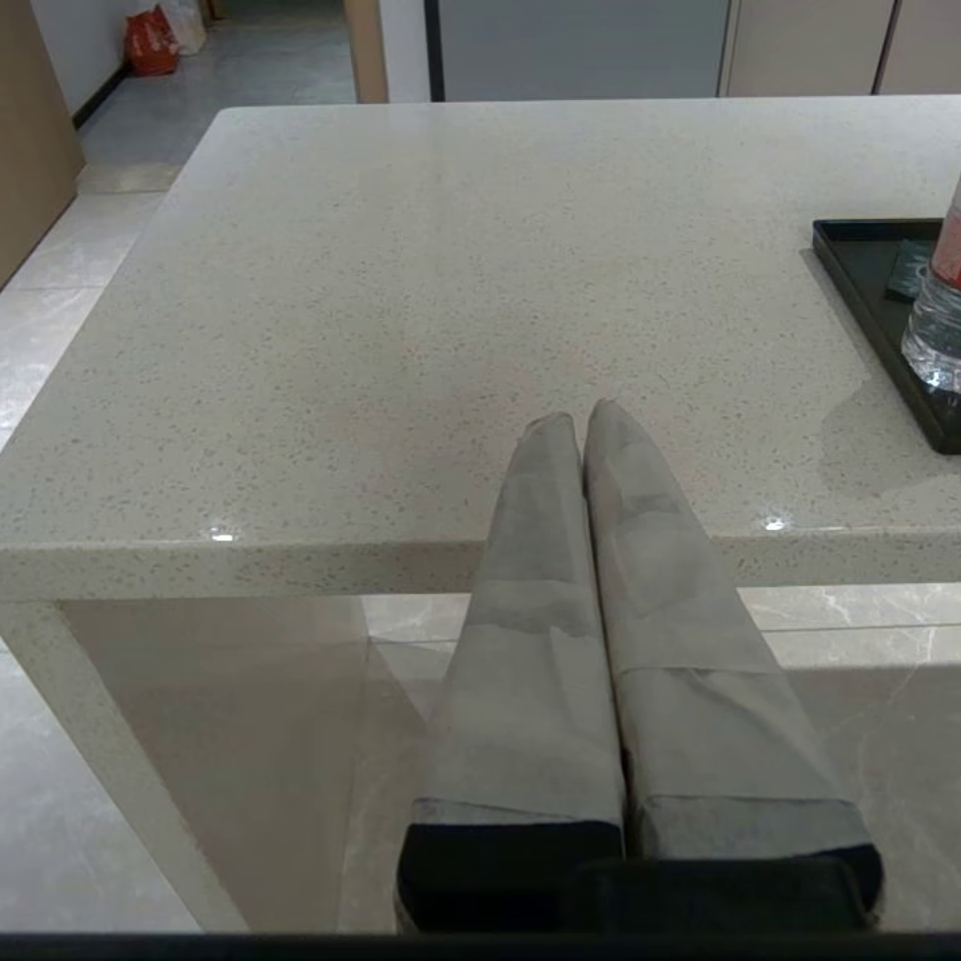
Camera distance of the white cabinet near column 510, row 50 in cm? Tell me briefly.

187.1 cm.

